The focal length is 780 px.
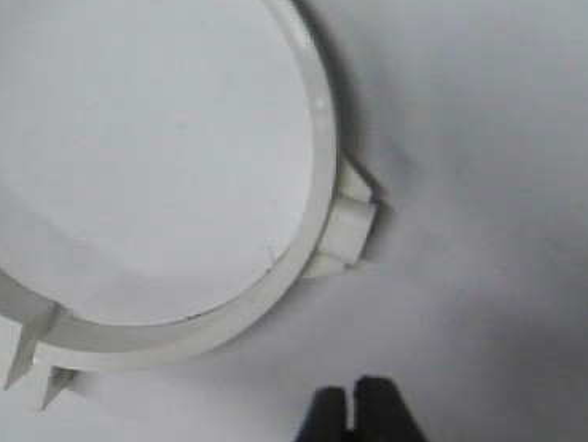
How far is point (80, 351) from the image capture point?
0.21m

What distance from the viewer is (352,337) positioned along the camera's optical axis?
220mm

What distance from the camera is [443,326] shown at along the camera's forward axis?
0.710ft

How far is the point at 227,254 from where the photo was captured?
21.9cm

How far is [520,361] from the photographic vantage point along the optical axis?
21.6 centimetres

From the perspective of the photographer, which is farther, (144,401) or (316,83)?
(144,401)

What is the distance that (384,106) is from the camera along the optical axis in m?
0.21

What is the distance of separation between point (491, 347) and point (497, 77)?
7.4cm

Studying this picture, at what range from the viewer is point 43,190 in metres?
0.22

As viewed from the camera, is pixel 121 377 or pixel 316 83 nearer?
pixel 316 83

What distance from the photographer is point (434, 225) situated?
21.1cm

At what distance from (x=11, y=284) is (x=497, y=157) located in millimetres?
138

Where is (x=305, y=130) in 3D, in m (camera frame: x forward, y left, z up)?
(0.210, -0.003, 0.024)

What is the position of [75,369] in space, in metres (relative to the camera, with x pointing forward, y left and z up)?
(0.215, 0.058, -0.040)

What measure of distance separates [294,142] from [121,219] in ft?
0.17

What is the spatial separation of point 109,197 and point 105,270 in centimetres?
2.1

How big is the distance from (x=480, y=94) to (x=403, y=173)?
2.9 cm

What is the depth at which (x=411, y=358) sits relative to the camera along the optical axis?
0.22m

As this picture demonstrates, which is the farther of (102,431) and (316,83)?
(102,431)

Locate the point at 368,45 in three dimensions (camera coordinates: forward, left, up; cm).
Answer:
(20.4, -2.0, 4.6)

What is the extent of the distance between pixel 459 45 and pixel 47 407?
15.5 cm
